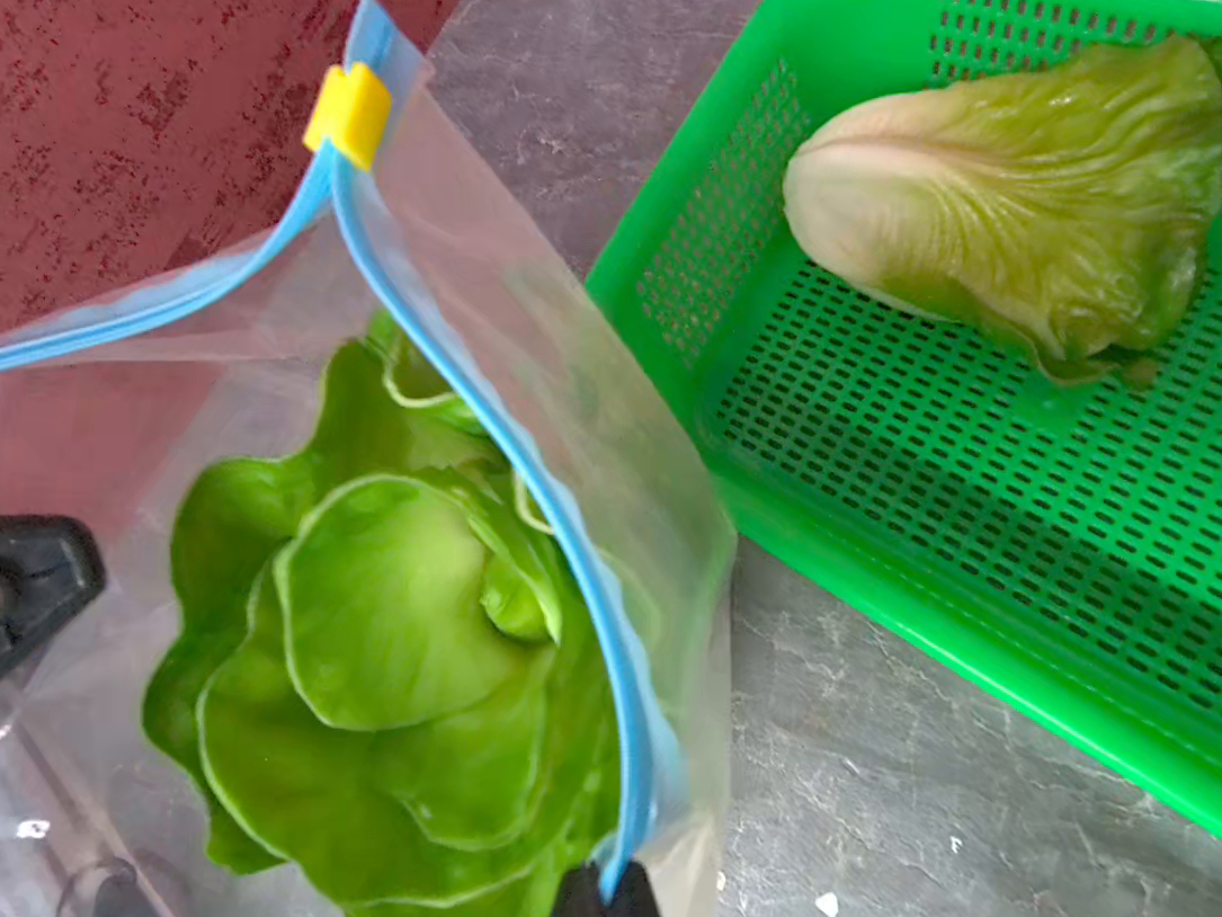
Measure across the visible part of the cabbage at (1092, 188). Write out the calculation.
Actual size ≈ 14.0 cm
Edge pixels: (887, 94), (1206, 241)
Size in the image = √((1206 − 887)² + (241 − 94)²) = 351 px
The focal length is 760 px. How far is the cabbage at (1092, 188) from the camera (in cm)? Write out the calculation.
Depth = focal length × actual size / size in the image = 760 × 14.0 / 351 = 30.3 cm
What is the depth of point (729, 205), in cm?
38.0
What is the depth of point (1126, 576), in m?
0.32
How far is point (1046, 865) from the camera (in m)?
0.31
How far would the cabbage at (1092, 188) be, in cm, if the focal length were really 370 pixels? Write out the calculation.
Depth = focal length × actual size / size in the image = 370 × 14.0 / 351 = 14.8 cm
